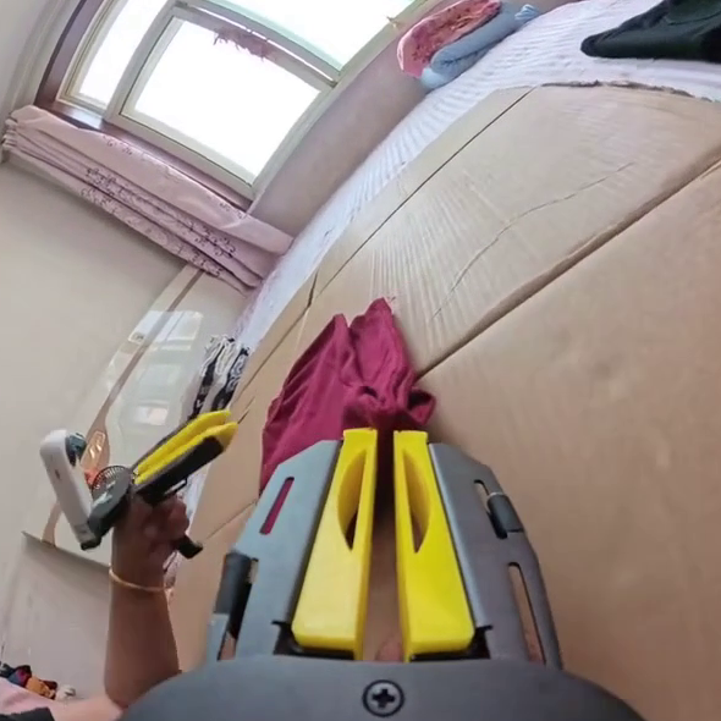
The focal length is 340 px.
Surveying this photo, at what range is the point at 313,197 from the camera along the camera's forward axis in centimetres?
226.6

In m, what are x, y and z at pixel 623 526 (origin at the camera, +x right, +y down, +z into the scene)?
(0.108, 0.062, 0.102)

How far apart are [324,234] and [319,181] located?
100.5cm

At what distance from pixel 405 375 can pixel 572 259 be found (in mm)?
151

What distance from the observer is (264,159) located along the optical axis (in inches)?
96.74

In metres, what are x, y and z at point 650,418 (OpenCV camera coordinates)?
(0.128, 0.019, 0.117)

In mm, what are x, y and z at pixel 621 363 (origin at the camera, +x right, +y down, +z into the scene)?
(129, -5, 143)

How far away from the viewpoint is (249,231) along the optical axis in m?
2.320

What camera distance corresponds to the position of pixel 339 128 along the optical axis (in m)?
2.008

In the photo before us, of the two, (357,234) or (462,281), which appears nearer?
(462,281)

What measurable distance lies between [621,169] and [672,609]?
0.297 m

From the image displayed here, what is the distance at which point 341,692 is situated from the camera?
0.115 feet

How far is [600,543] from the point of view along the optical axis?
0.106m

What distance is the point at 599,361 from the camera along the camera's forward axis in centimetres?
15.5

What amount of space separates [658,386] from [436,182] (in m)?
0.534

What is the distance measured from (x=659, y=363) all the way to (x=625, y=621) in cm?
11.6

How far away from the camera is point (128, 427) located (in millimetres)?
1423

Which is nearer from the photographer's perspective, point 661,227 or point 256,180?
point 661,227

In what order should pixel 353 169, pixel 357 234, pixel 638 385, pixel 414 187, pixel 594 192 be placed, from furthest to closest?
pixel 353 169, pixel 357 234, pixel 414 187, pixel 594 192, pixel 638 385

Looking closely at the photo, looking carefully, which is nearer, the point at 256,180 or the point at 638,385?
the point at 638,385

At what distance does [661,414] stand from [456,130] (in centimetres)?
78.5

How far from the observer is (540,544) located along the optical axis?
0.127 m

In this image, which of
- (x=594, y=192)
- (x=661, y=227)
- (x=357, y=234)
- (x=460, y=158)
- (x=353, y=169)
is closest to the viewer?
(x=661, y=227)
